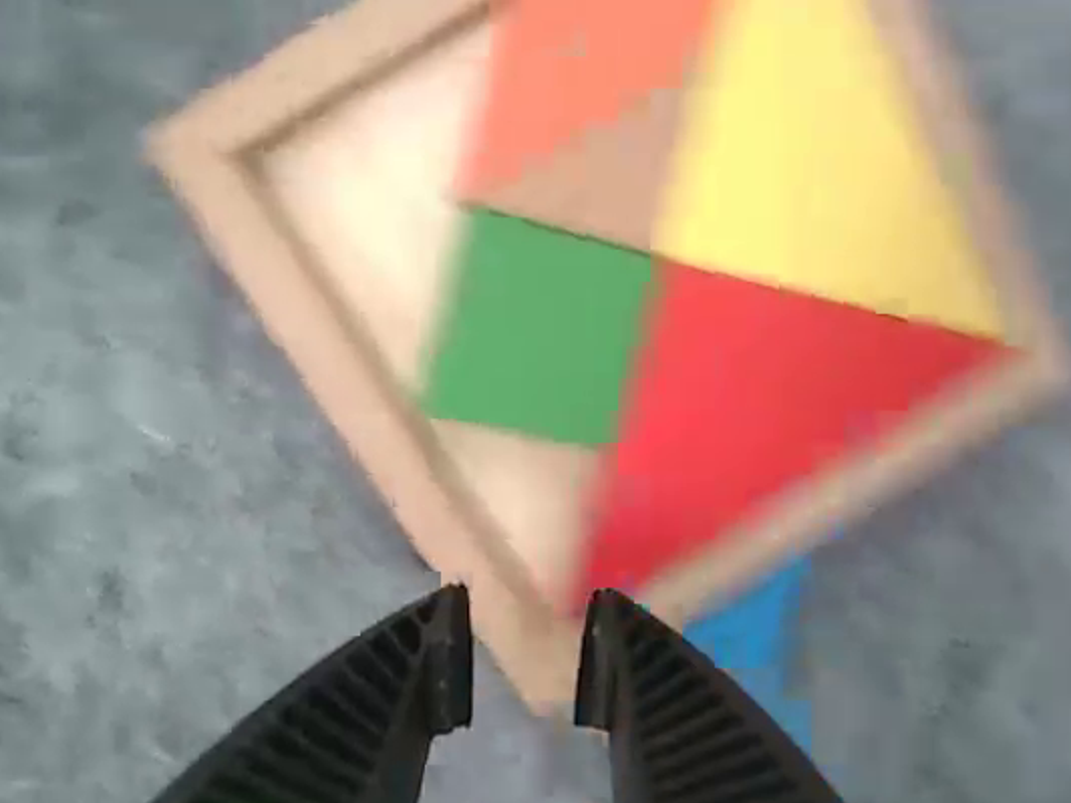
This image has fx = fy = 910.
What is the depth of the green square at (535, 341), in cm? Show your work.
Physical span ≈ 3.5 cm
Endpoints: (514, 430), (563, 232)
Apparent span = √((563 - 514)² + (430 - 232)²) = 204 px
Distance from the camera = focal length × physical span / apparent span = 910 × 3.5 / 204 = 15.6 cm
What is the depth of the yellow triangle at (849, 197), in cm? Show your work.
Physical span ≈ 4.3 cm
Endpoints: (825, 296), (885, 53)
Apparent span = √((885 - 825)² + (296 - 53)²) = 250 px
Distance from the camera = focal length × physical span / apparent span = 910 × 4.3 / 250 = 15.7 cm
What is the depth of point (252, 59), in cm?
15.7
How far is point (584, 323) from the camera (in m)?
0.161
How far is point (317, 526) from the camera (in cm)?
17.0
